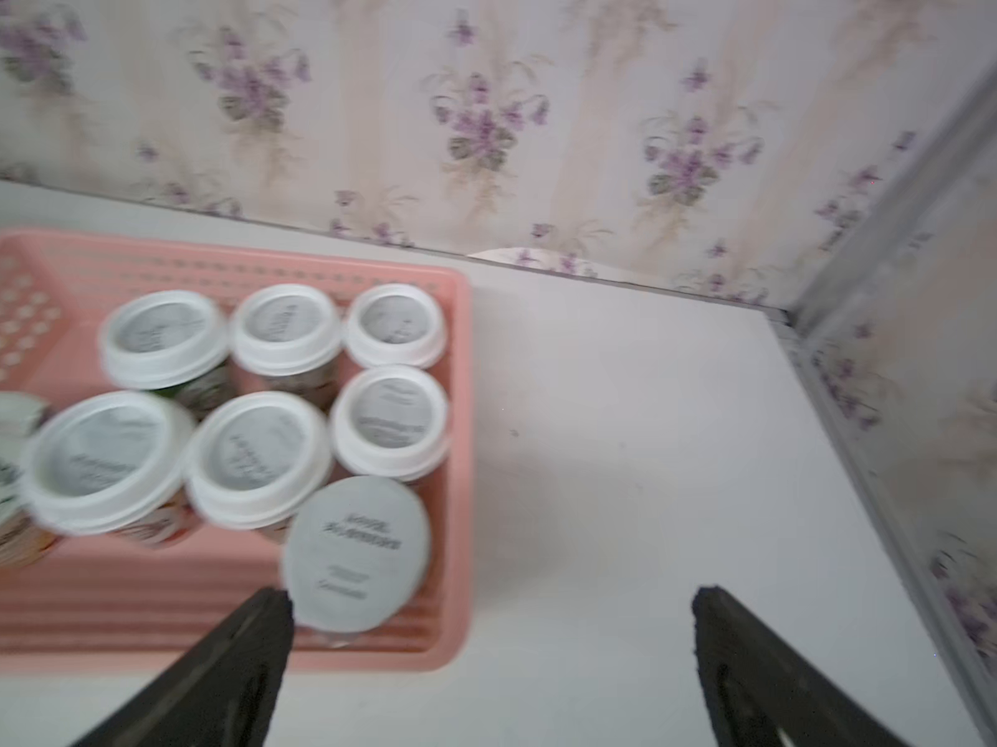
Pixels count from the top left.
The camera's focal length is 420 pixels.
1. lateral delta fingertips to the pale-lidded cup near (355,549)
Roughly 2.5in to the left.
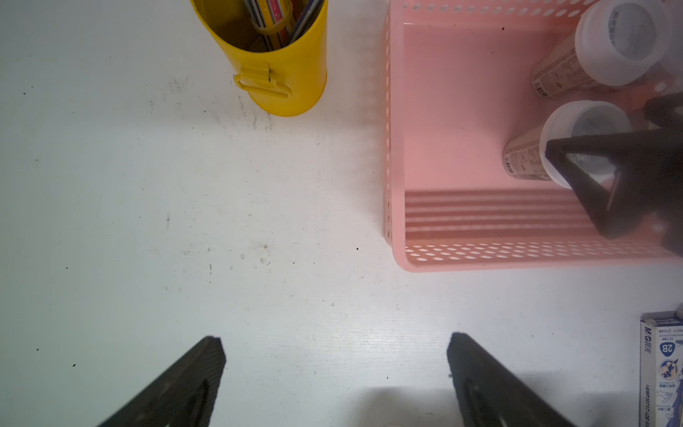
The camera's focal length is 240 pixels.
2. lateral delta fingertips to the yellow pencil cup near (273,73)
Roughly 1.8in to the left.
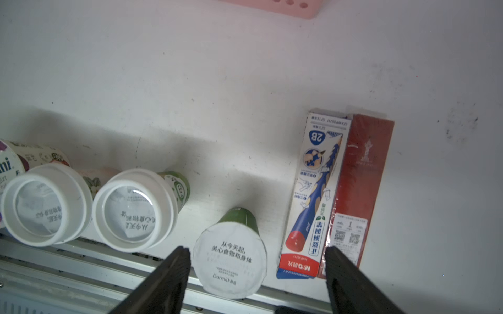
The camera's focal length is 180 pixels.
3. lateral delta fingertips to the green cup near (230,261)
Roughly 0.8in to the left.
